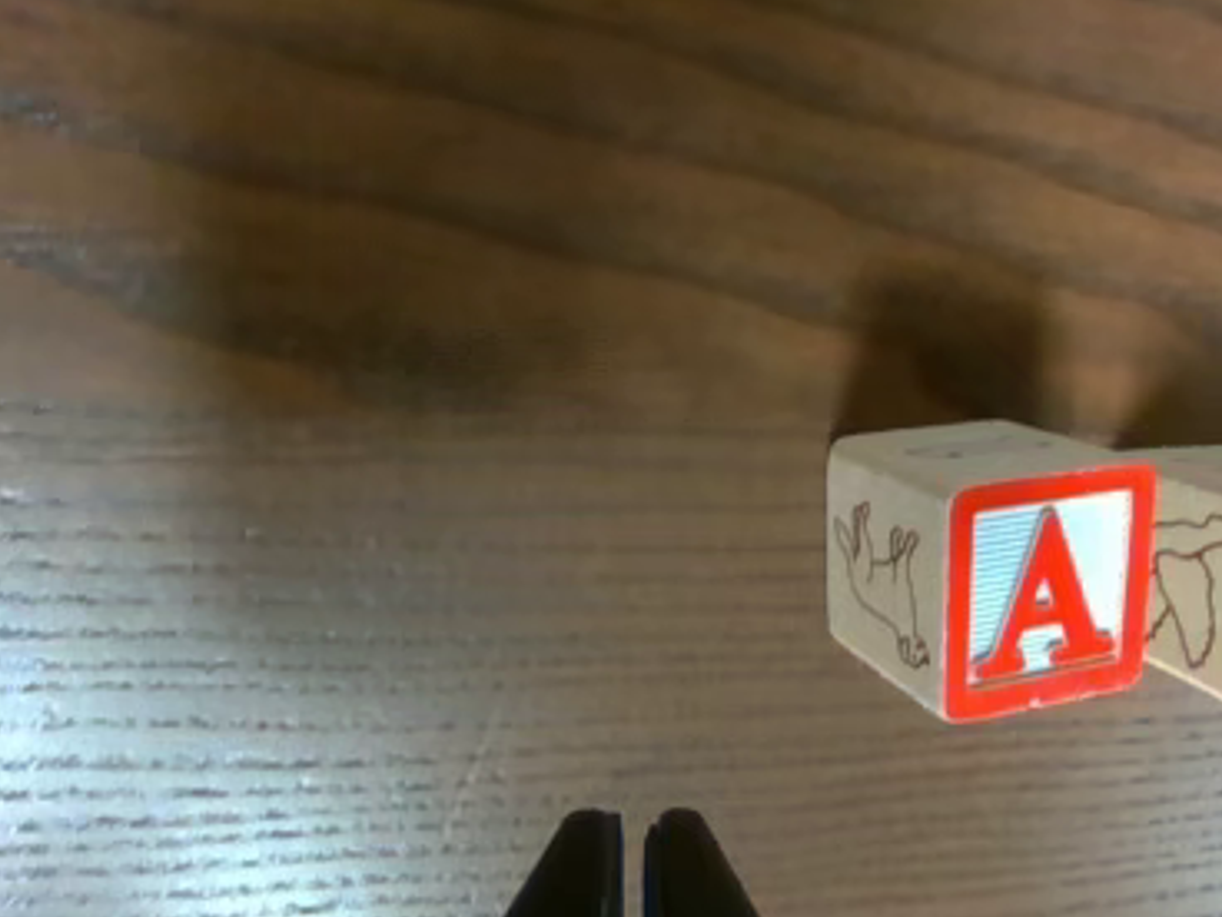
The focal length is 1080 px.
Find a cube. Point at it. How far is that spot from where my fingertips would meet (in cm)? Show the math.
Where the fingertips would meet: pixel (614, 868), depth ≈ 9.5 cm
Cube: pixel (991, 513), depth ≈ 12.4 cm
Forward = object depth - fingertip depth = 12.4 - 9.5 = 2.9 cm
Right of the fingertips ≈ 4.3 cm
Down from the fingertips ≈ -3.1 cm
Straight-line distance = √(forward² + right² + down²) = √(2.9² + 4.3² + (-3.1)²) = 6.0 cm
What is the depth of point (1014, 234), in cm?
15.2
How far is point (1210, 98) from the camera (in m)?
0.156
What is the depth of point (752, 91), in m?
0.135
